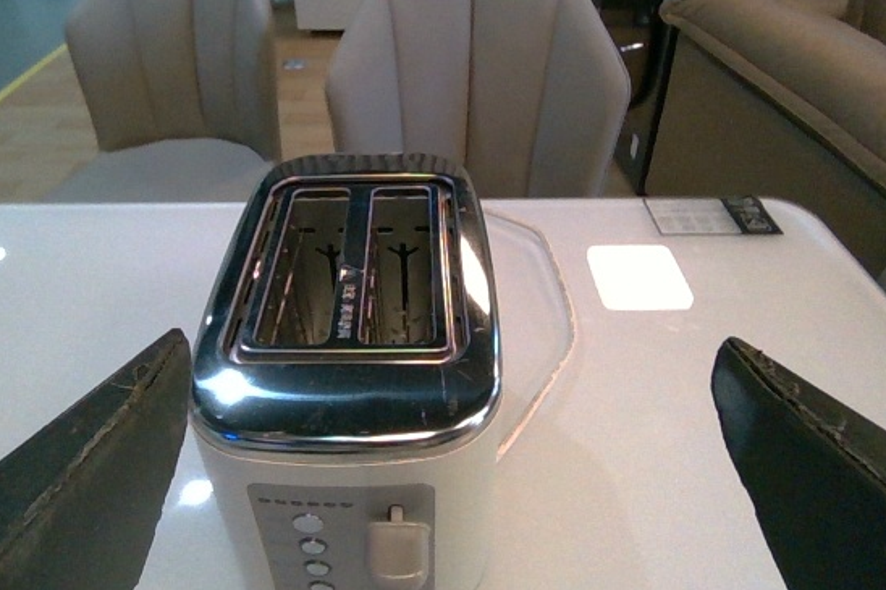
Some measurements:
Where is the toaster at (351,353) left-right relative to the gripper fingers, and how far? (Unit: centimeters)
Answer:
3.0 cm to the left
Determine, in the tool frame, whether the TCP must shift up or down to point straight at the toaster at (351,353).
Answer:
Down
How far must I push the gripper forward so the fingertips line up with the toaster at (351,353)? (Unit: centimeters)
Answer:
Approx. 15.4 cm
